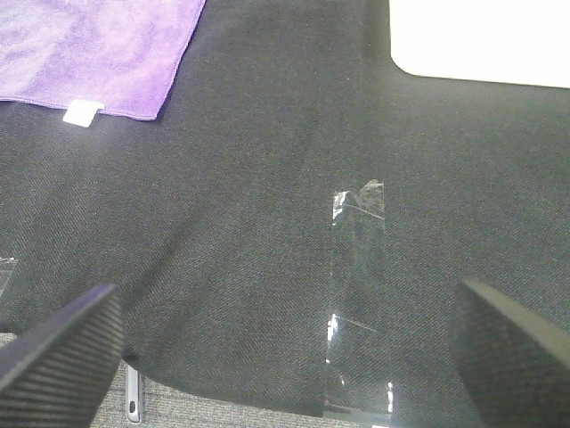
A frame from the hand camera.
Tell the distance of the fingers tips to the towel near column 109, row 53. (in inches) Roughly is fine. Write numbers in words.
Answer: Eighteen inches.
